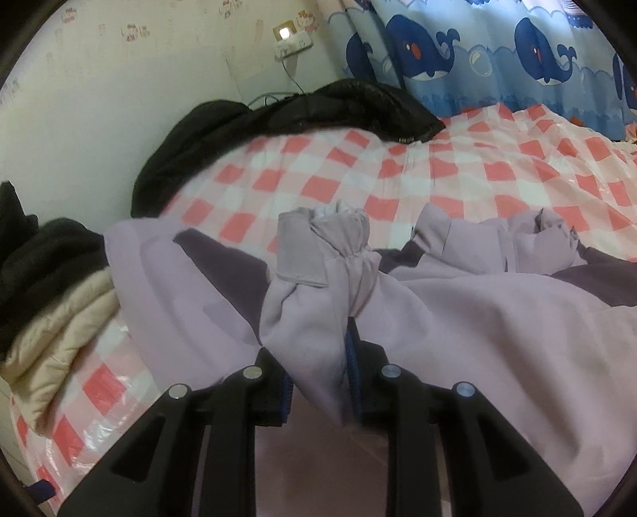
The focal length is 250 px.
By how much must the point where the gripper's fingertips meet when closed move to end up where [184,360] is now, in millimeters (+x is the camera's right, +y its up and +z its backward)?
(-120, -46, -50)

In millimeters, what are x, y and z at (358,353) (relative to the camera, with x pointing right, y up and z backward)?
(15, -34, -89)

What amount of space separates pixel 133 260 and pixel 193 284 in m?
0.090

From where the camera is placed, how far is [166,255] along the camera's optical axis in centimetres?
27.9

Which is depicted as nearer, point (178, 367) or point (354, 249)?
point (354, 249)

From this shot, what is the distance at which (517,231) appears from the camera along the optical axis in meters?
0.213

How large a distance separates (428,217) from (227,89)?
0.959 m

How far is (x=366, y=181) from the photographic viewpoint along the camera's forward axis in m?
0.423

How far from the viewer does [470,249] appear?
208 mm

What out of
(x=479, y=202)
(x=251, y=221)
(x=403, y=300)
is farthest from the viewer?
(x=251, y=221)

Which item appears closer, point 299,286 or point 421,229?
point 299,286

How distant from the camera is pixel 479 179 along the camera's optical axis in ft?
1.099

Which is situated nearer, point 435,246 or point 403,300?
point 403,300

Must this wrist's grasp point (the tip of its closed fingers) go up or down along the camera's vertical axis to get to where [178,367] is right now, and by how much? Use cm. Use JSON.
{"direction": "down", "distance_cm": 5.3}

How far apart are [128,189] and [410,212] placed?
0.696m

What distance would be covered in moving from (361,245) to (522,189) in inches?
14.54

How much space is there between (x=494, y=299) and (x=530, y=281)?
0.043 metres

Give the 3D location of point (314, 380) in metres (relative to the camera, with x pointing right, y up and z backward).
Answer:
(-0.002, -0.044, -0.088)

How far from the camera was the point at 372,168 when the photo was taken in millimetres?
453

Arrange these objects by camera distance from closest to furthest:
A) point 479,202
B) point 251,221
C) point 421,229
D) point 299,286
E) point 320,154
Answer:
point 299,286 < point 421,229 < point 479,202 < point 251,221 < point 320,154

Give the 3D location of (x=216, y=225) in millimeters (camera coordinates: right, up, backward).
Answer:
(-182, 71, -399)

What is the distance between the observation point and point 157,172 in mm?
425

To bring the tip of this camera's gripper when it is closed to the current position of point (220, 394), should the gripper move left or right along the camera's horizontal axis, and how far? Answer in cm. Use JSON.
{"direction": "left", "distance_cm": 3.3}

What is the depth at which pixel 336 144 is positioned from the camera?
488mm

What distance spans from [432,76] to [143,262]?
33.27 inches

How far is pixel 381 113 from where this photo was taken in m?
0.538

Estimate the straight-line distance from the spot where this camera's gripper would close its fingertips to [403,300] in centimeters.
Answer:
6.2
